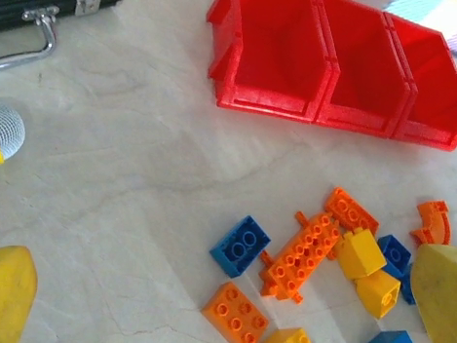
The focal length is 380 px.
If the photo is flipped horizontally, on which side of the orange brick @ 230,311 would the yellow cube @ 360,256 appear: right or left?
=> Left.
Sweeping a ruler's edge top-to-bottom across the picture, which object does it meet first, the orange brick @ 230,311 or the blue brick @ 235,252?
=> The blue brick.
With x increasing toward the image's left edge, which of the blue brick @ 235,252 or the yellow cube @ 360,256 has the larger x?
=> The blue brick.
